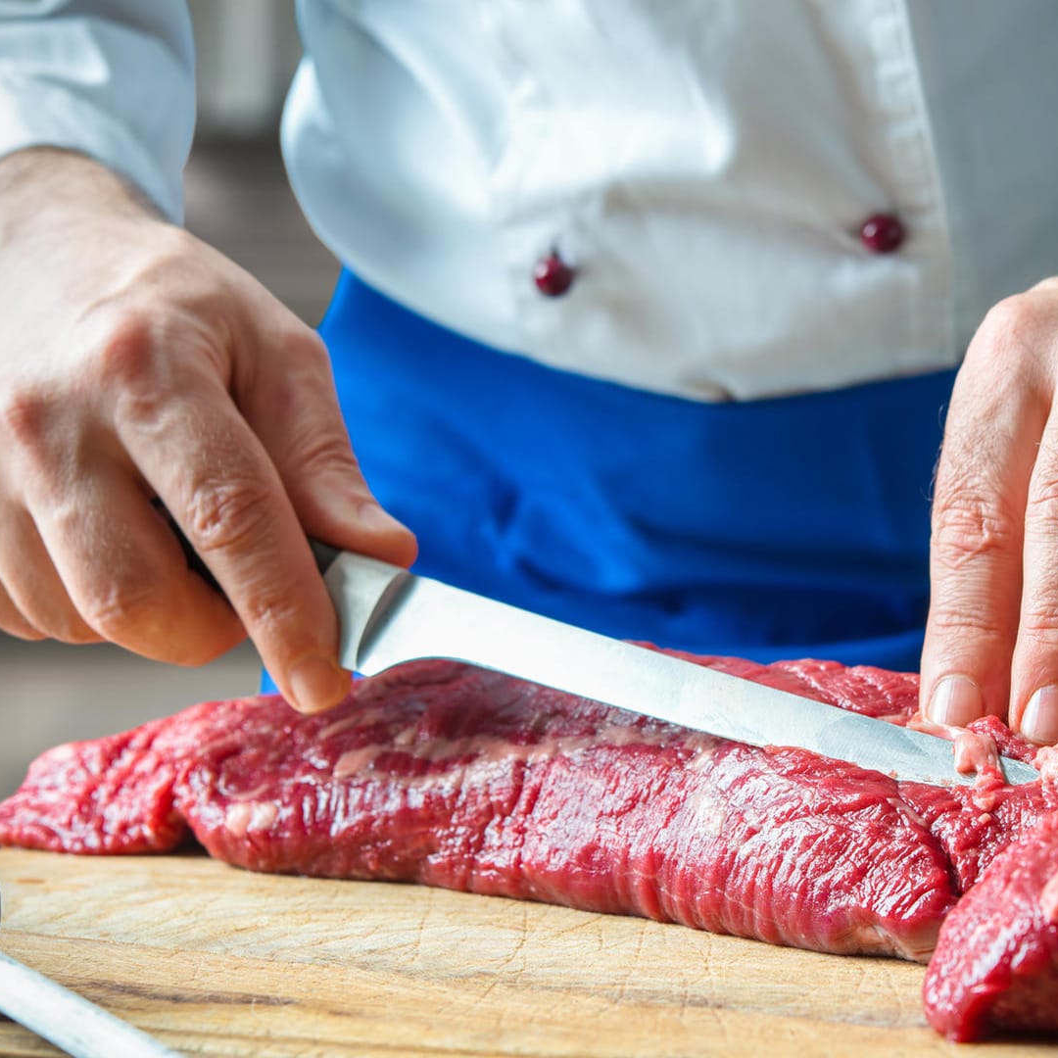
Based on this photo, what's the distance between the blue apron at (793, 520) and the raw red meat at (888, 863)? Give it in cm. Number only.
20.9
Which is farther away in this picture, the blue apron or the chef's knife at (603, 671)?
blue apron
